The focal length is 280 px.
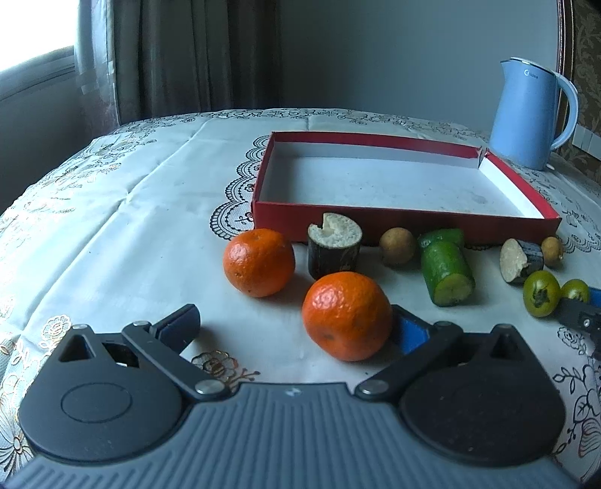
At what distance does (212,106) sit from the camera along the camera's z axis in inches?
34.66

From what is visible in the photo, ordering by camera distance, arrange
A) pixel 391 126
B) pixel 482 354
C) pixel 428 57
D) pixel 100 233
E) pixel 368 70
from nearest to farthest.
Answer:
1. pixel 482 354
2. pixel 100 233
3. pixel 391 126
4. pixel 428 57
5. pixel 368 70

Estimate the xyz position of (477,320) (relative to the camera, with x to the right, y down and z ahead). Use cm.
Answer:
(12.0, 5.3, 14.9)

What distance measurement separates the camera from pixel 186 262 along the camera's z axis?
0.635ft

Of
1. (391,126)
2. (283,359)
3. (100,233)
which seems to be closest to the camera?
(283,359)

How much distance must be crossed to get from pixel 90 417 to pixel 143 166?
369mm

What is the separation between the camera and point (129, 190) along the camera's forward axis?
0.285 meters

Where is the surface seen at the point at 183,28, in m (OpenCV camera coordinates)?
(-0.340, -0.648, 0.629)

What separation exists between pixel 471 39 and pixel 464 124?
1.271ft

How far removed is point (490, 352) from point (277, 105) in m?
1.378

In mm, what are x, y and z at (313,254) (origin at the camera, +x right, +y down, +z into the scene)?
(12, 9, 173)

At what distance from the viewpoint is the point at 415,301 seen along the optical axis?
6.56 inches

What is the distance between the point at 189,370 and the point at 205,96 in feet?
3.144

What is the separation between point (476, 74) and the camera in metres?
0.814

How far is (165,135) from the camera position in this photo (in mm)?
454

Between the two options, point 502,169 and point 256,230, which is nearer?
point 256,230

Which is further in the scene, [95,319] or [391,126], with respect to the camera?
[391,126]

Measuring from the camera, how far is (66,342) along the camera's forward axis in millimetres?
69

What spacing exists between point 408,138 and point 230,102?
811 mm

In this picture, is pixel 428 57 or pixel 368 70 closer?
pixel 428 57

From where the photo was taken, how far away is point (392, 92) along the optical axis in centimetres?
102.4

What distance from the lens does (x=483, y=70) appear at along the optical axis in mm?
788

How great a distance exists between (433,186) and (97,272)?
0.347 metres
